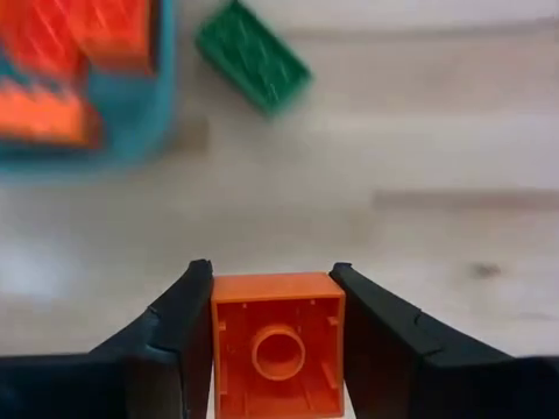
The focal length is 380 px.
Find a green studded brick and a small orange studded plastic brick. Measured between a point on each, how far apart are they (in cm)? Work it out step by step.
Green studded brick: at (252, 55), depth: about 20.2 cm
Small orange studded plastic brick: at (277, 357), depth: about 8.9 cm
Offset across the image: about 11.9 cm
Depth offset = 20.2 - 8.9 = 11.3 cm
Distance = sqrt(offset across the image^2 + depth offset^2) = sqrt(11.9^2 + 11.3^2) = 16.4 cm
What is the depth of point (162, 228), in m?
0.224
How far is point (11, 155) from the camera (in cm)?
20.6
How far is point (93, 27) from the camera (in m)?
0.182
